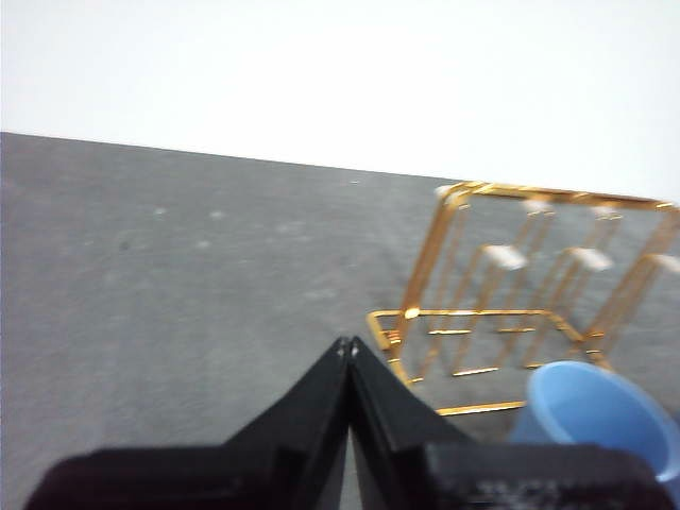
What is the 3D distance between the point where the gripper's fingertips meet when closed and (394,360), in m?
0.308

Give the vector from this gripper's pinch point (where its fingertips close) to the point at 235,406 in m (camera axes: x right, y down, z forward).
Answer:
(-0.082, 0.083, 0.221)

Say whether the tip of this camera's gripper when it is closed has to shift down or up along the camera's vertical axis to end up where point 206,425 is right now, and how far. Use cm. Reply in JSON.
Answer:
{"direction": "down", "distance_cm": 9.1}

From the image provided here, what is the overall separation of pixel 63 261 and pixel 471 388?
0.386m

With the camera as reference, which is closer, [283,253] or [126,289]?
[126,289]

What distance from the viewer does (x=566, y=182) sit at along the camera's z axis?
0.946 meters

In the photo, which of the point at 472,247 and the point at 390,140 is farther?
the point at 390,140

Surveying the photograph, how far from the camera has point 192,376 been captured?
1.207 ft

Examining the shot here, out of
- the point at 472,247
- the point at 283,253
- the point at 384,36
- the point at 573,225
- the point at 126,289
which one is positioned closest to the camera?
the point at 126,289

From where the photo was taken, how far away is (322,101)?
0.740m

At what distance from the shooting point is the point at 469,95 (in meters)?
0.794

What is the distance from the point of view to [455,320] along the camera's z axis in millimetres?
502

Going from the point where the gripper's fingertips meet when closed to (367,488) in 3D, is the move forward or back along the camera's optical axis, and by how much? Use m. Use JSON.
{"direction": "back", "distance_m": 0.034}

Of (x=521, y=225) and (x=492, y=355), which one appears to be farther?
(x=521, y=225)

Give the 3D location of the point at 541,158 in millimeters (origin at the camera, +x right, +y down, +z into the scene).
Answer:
(360, -180, 901)

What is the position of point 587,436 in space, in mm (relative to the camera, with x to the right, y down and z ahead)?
(155, 117, 314)

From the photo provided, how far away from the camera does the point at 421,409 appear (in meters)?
0.090

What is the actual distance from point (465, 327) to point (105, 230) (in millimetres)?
386

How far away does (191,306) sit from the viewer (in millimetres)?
433

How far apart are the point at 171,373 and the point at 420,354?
0.215m

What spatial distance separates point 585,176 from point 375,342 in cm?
70.9

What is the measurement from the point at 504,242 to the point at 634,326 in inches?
7.61

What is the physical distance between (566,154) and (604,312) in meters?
0.434

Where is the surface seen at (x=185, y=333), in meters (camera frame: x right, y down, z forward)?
(-0.136, 0.065, 0.404)

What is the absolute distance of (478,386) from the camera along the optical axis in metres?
0.426

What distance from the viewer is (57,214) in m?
0.511

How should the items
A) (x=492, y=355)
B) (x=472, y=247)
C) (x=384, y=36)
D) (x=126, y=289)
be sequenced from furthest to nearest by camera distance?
(x=384, y=36) → (x=472, y=247) → (x=492, y=355) → (x=126, y=289)
